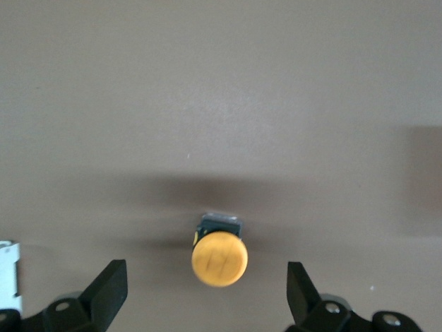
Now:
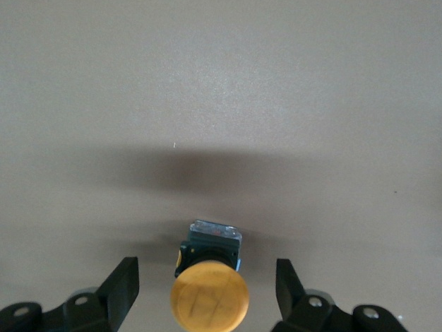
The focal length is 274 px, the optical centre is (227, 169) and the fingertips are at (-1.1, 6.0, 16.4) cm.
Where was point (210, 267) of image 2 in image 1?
[220, 235]
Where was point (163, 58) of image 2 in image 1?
[178, 91]
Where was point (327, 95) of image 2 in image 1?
[302, 114]
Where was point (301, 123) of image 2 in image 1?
[283, 136]
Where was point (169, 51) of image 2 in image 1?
[183, 86]
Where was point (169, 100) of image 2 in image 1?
[184, 123]
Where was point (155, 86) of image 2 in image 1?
[172, 113]
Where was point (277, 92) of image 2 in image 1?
[264, 114]
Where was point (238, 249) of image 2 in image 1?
[239, 230]
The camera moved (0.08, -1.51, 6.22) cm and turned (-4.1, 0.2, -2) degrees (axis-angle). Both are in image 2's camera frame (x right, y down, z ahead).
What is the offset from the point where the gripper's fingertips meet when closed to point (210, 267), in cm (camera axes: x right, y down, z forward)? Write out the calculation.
Same point in image 1: (220, 235)
Lens distortion: small
With the camera's turn undone = (220, 235) rotated by (4.1, -0.2, 2) degrees = (217, 214)
Parallax in y = 214 - 267 = -53 px
Pixels from centre = 214 - 169 = 45 px
Depth = (focal length * move down - pixels from centre * move ahead) / parallax = (274 * (-1.51) - 45 * 6.22) / (-53) = (-413.74 - 279.9) / (-53) = -693.64 / (-53) = 13.1 cm
Right of the camera = (x - centre x) * depth / focal length = (210 - 227) * 13.1 / 274 = -0.8 cm
Down from the camera = (y - centre y) * depth / focal length = (267 - 169) * 13.1 / 274 = 4.7 cm
Offset = (right, down, depth) - fingertips = (-0.8, 4.7, 13.1) - (-1.1, 6.0, 16.4) = (0.3, -1.3, -3.3) cm
Between the fingers? maybe
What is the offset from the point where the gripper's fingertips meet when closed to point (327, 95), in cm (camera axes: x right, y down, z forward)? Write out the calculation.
Same point in image 1: (302, 114)
Lens distortion: small
With the camera's turn undone = (302, 114) rotated by (4.1, -0.2, 2) degrees = (304, 96)
Parallax in x = 304 - 327 = -23 px
Pixels from centre = 304 - 227 = 77 px
Depth = (focal length * move right - pixels from centre * move ahead) / parallax = (274 * 0.08 - 77 * 6.22) / (-23) = (21.92 - 478.94) / (-23) = -457.02 / (-23) = 19.9 cm
Right of the camera = (x - centre x) * depth / focal length = (327 - 227) * 19.9 / 274 = 7.3 cm
Down from the camera = (y - centre y) * depth / focal length = (95 - 169) * 19.9 / 274 = -5.4 cm
Offset = (right, down, depth) - fingertips = (7.3, -5.4, 19.9) - (-1.1, 6.0, 16.4) = (8.4, -11.4, 3.5) cm
Between the fingers? no
